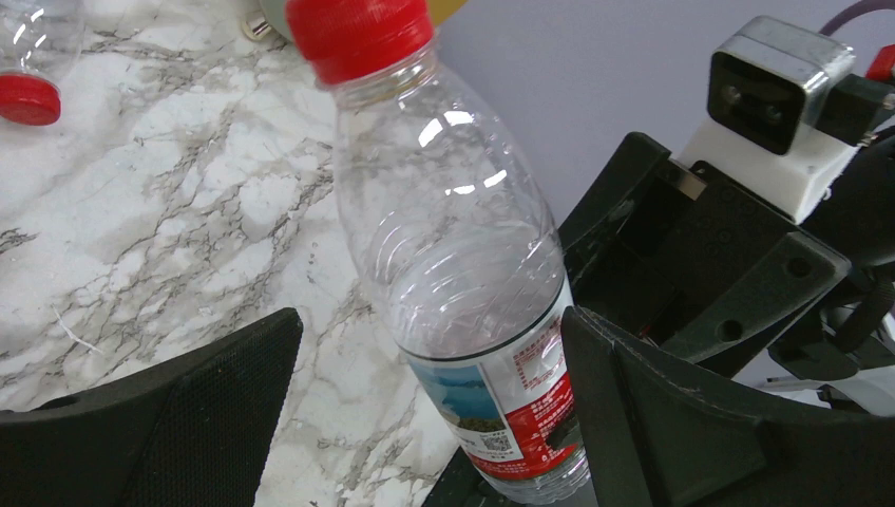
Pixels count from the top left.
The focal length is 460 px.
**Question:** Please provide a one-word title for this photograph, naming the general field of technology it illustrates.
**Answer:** Robotics

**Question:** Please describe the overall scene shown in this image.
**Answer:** A transparent plastic bottle with a red cap and a printed label appears between the dark fingers of a gripper, above a white surface with grey marbling. Black and white robotic equipment with a small silver-framed device is visible on the right, against a plain greyish background. Part of another clear container with a red cap can be seen at the upper left.

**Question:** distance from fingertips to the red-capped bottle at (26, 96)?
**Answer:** approx. 311mm

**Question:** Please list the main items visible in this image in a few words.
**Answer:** Clear plastic bottles, black gripper fingers, robotic equipment, marbled surface

